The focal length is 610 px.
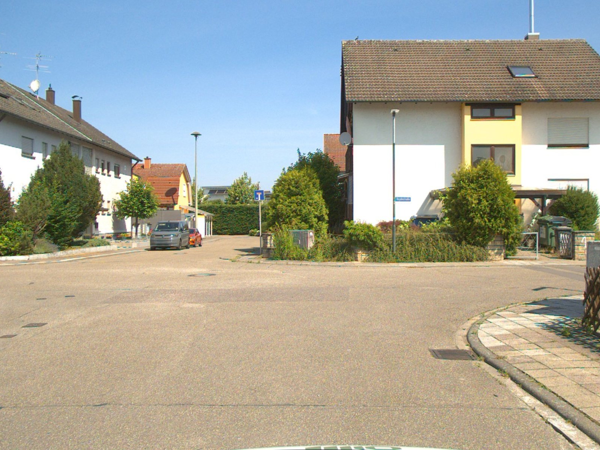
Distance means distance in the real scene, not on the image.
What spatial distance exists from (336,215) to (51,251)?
1477 cm

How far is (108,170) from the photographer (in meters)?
46.3

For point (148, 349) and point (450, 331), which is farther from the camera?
point (450, 331)

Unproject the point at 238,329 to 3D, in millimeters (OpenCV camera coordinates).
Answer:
(-874, 1415, 8654)

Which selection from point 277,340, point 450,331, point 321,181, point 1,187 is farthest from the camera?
point 321,181

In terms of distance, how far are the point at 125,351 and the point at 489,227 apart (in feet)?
55.0

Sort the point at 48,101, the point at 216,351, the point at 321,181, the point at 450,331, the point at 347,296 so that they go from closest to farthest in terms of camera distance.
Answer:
the point at 216,351
the point at 450,331
the point at 347,296
the point at 321,181
the point at 48,101

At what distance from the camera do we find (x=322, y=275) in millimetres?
16854

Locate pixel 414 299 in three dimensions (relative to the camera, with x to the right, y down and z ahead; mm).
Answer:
(2192, 1345, 11494)

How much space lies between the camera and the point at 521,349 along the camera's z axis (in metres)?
6.95

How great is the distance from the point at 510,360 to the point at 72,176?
2860cm

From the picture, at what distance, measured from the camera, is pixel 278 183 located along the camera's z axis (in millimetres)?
30284

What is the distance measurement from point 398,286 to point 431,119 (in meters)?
16.8

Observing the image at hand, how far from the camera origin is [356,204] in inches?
1137

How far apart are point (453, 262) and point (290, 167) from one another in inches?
671

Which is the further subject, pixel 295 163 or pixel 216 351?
pixel 295 163

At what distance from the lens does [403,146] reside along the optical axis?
94.3ft

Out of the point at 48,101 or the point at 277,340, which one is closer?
the point at 277,340

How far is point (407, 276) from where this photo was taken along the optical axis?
16.0m

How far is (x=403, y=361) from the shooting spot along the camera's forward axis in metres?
6.62

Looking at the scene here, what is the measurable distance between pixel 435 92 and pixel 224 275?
15830 mm

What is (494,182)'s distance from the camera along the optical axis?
21.2 meters

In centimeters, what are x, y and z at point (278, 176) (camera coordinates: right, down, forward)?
(-109, -229, 3036)
